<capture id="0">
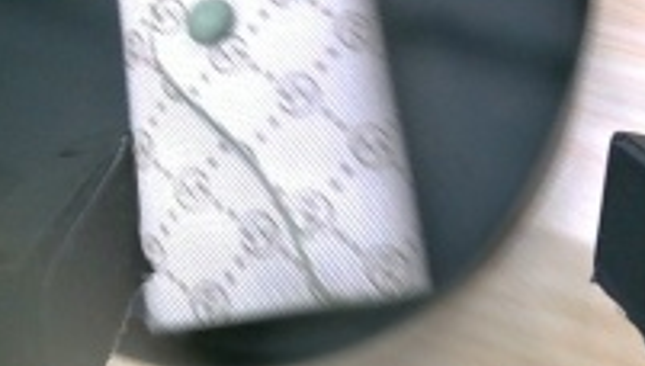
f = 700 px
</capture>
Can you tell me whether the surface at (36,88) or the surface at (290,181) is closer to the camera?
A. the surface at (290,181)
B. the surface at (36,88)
A
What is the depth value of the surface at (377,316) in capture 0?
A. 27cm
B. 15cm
B
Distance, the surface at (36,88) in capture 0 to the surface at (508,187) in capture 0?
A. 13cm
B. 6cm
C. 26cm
A
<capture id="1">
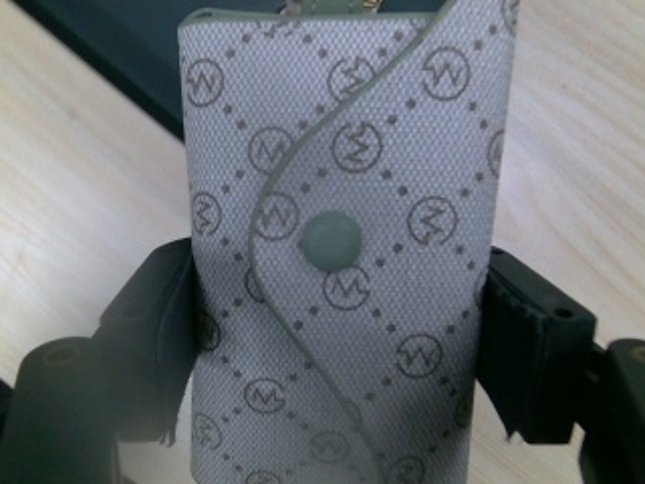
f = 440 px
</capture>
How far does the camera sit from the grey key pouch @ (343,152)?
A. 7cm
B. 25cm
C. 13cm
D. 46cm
A
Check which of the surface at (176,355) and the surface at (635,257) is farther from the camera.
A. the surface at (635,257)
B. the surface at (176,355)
A
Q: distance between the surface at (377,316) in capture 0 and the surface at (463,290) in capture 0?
2cm
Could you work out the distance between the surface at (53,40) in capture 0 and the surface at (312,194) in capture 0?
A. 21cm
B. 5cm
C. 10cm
C
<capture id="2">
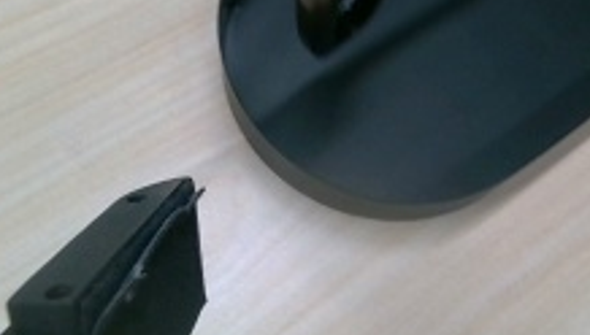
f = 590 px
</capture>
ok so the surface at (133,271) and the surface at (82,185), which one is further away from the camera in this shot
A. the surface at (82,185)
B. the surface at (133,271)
A
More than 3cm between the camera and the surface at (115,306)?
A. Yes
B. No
A
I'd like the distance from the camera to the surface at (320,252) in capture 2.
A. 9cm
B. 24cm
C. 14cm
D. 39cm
B
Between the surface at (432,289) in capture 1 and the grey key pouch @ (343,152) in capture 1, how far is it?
3cm
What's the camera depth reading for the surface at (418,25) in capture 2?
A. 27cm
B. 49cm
A
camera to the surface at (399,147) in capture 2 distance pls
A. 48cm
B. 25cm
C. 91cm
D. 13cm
B
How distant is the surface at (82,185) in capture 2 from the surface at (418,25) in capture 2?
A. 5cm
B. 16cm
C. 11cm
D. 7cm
B
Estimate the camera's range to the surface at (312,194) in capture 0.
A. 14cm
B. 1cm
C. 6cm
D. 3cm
A
